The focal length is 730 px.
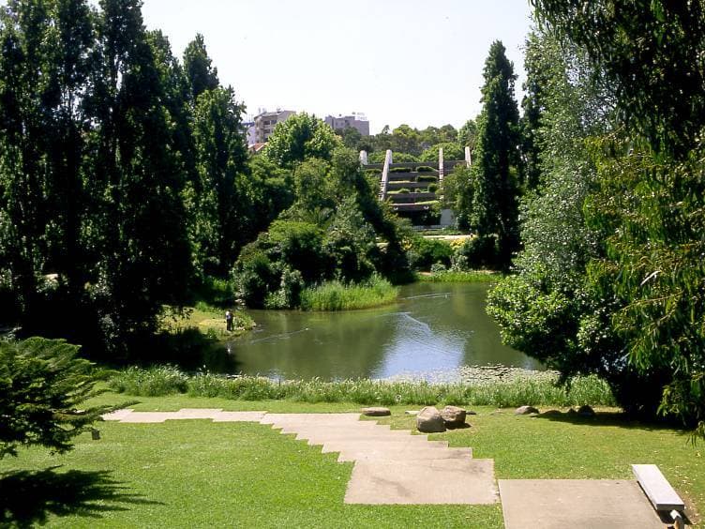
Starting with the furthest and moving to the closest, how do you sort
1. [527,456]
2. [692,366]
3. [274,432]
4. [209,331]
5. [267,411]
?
[209,331]
[267,411]
[274,432]
[527,456]
[692,366]

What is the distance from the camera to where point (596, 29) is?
6314 millimetres

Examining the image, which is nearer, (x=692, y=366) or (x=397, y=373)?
(x=692, y=366)

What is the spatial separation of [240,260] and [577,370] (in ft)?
83.8

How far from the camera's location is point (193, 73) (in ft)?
145

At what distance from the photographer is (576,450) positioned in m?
10.4

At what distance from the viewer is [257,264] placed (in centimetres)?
3641

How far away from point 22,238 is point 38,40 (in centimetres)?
667

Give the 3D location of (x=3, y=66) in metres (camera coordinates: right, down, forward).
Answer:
(-11.70, -6.64, 24.41)

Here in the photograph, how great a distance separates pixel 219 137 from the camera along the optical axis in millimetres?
40297

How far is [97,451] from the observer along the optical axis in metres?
11.0

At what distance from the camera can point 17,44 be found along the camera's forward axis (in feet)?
80.6

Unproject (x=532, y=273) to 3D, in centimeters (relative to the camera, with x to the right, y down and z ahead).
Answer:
(363, 18, 1482)

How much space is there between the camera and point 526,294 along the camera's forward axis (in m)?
14.5

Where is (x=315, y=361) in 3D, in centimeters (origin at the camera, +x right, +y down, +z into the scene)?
(-121, 316, 2381)

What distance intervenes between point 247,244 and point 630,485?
3270cm

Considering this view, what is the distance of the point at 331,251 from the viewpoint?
38.1 m

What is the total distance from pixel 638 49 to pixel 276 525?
589 centimetres

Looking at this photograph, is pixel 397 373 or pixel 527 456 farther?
pixel 397 373

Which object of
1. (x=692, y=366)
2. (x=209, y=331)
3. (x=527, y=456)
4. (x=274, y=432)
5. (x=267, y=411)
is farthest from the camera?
(x=209, y=331)

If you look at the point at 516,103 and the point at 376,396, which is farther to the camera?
the point at 516,103

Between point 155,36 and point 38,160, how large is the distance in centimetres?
618

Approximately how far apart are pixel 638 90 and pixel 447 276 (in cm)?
3881
